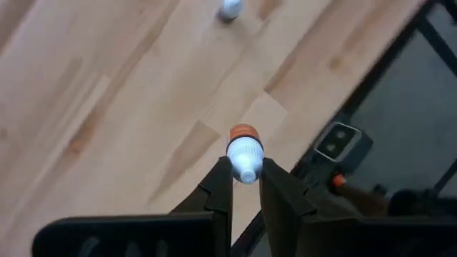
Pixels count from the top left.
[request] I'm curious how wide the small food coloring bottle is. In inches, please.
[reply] ~0.7 inches.
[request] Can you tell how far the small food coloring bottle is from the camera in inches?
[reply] ~4.1 inches.
